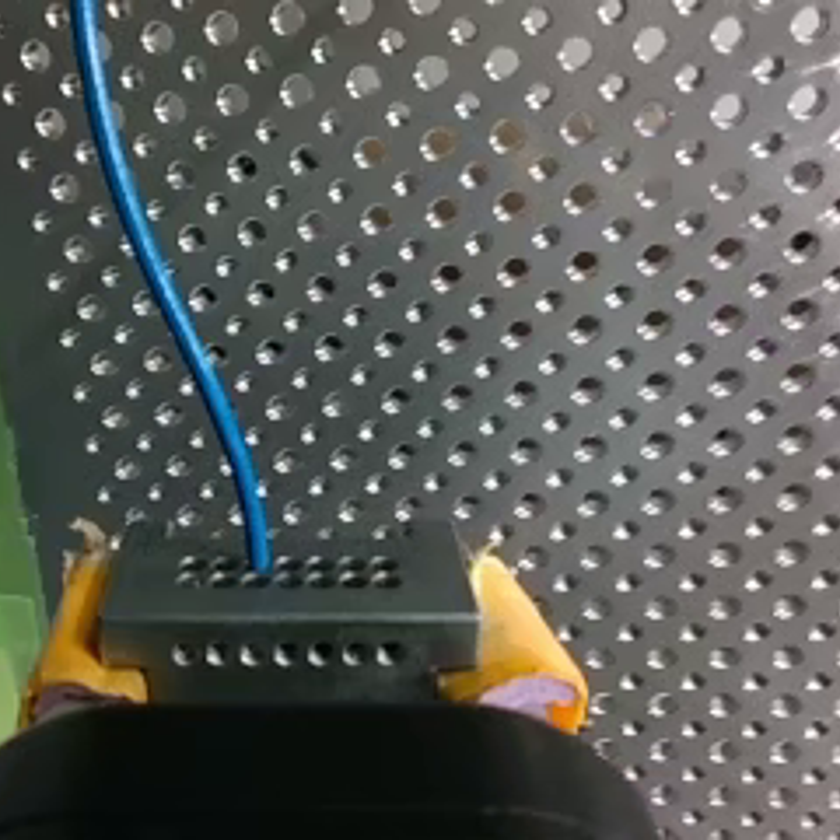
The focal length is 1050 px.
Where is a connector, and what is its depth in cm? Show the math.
Location: (288, 607)
Opposite edges: (103, 612), (477, 612)
Apparent size = 477 - 103 = 374 px
True size: about 4.2 cm
Depth = focal length * true size / apparent size = 1050 * 4.2 / 374 = 11.8 cm
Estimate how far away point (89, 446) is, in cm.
38.0
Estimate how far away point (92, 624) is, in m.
0.13
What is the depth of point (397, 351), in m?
0.34
